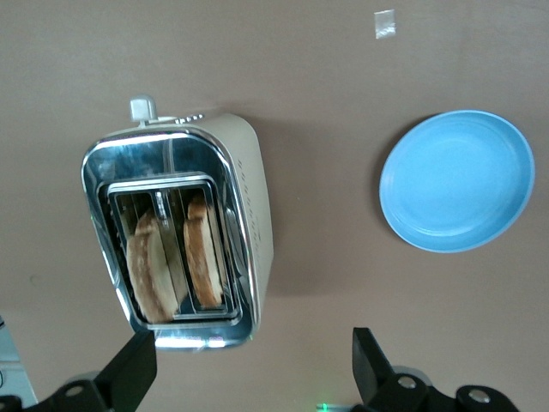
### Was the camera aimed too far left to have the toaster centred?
no

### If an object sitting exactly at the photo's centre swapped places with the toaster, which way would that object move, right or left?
left

